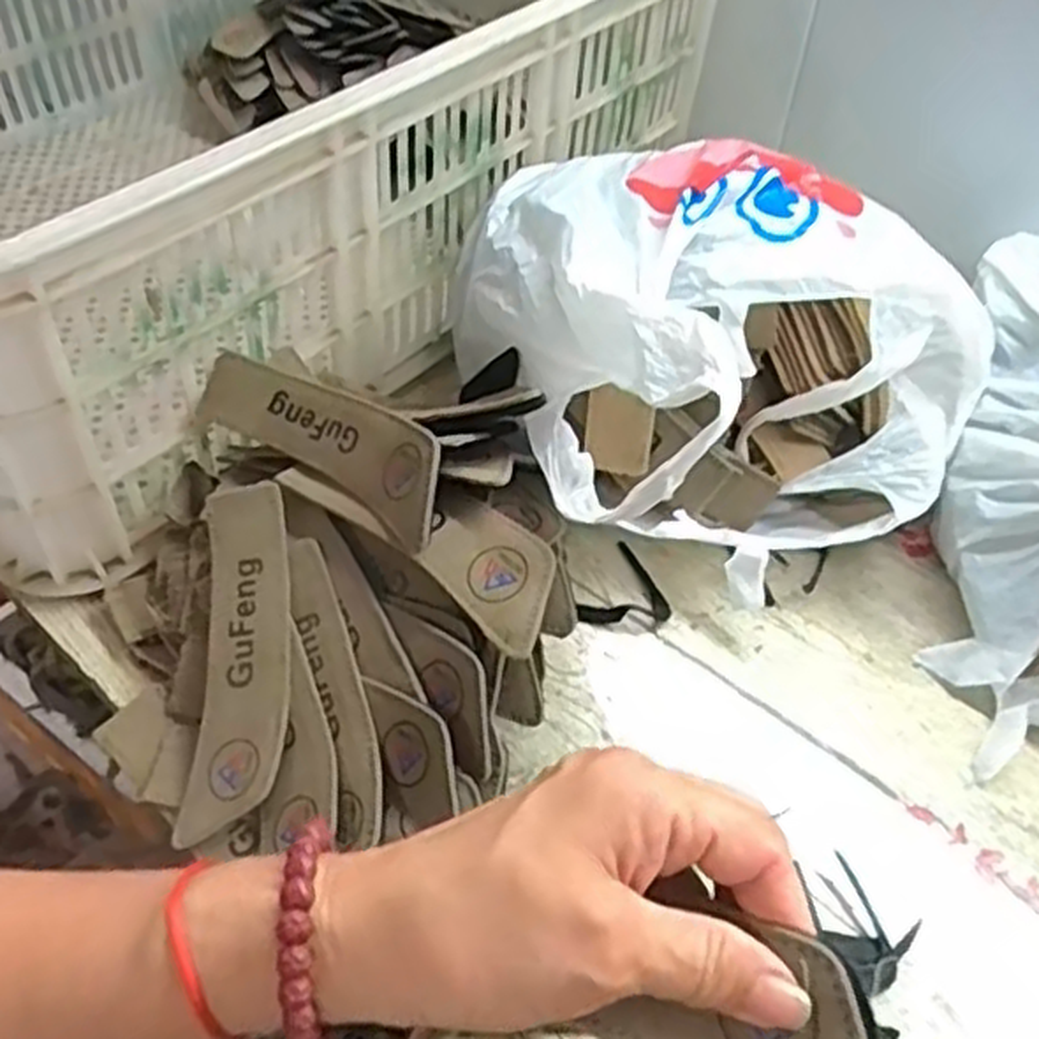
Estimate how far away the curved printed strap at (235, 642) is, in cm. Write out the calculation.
Edge pixels: (260, 482), (226, 827)
Real size ~ 15.1 cm
Size in the image = sqrt((260 - 226)**2 + (827 - 482)**2) = 347 px
Focal length ~ 990 px
Depth = focal length * real size / size in the image = 990 * 15.1 / 347 = 43.1 cm
